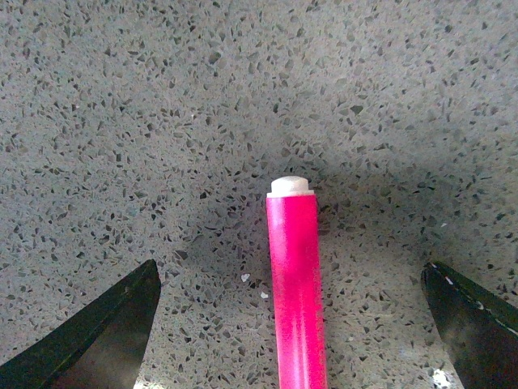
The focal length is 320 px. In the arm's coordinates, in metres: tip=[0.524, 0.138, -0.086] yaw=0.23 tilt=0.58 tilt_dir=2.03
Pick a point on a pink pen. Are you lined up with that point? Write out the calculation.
Pink pen: at (290, 202)
Spot straight below the gripper: (284, 270)
Gap right in the picture ≈ 0.001 m
Gap up in the picture ≈ 0.021 m
Picture right, in the arm's axes = (cos(yaw), sin(yaw)) = (cos(0.23), sin(0.23)) = (0.974, 0.228)
Picture up, in the arm's axes = (-sin(yaw), cos(yaw)) = (-0.228, 0.974)
Move = gap right × picture right + gap up × picture up = 0.001 × (0.974, 0.228) + 0.021 × (-0.228, 0.974) = (-0.004, 0.021) m
New position = tip + move = (0.524, 0.138) + (-0.004, 0.021) = (0.520, 0.159) m
Distance to move = √((-0.004)² + 0.021²) = 0.021 m
Lined up (within 0.02 m)? 0.021 ≥ 0.02, so no
